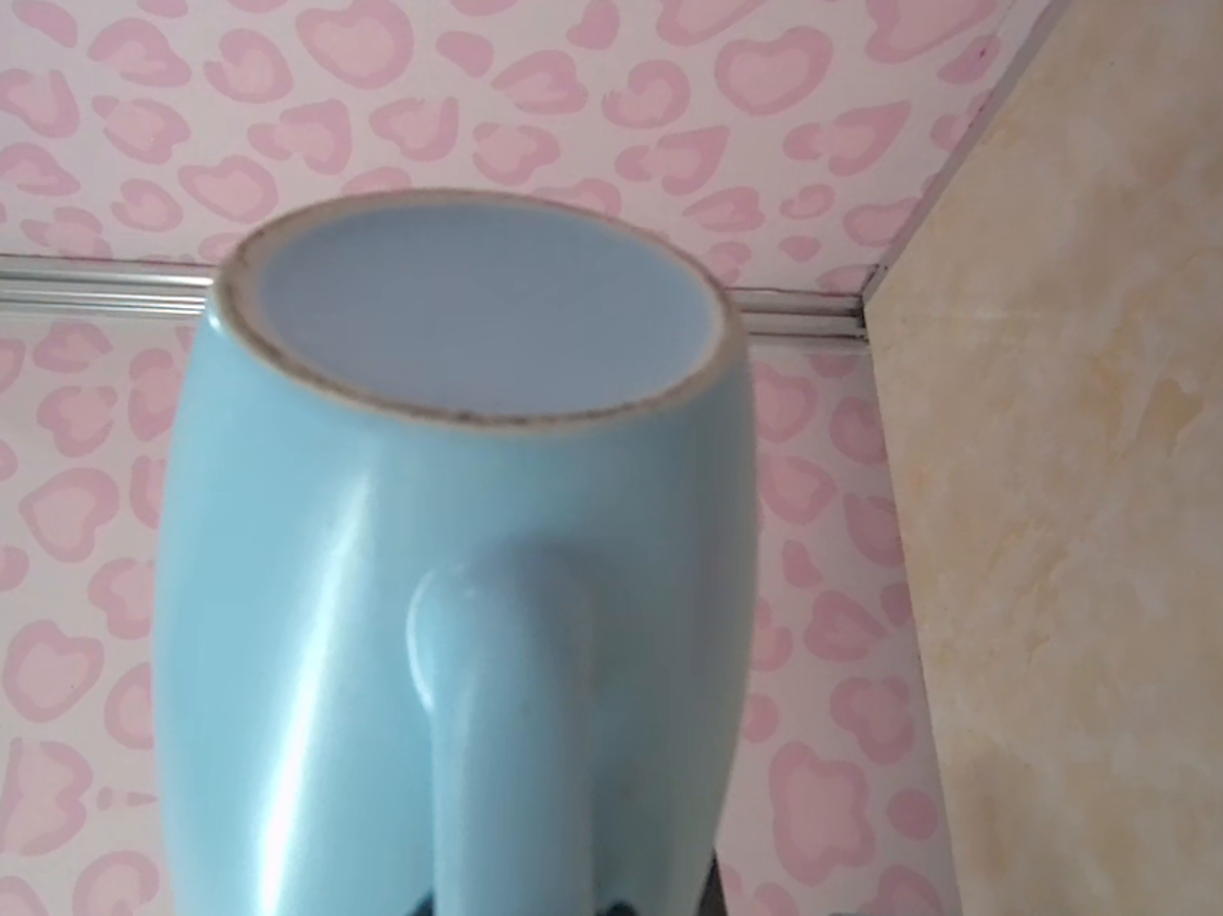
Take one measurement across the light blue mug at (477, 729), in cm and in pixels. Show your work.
True size ≈ 6.6 cm
Endpoints: (157, 695), (731, 757)
Apparent size = √((731 − 157)² + (757 − 695)²) = 577 px
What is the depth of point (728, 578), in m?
0.100
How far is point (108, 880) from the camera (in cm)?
64.8
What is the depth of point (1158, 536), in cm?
42.0
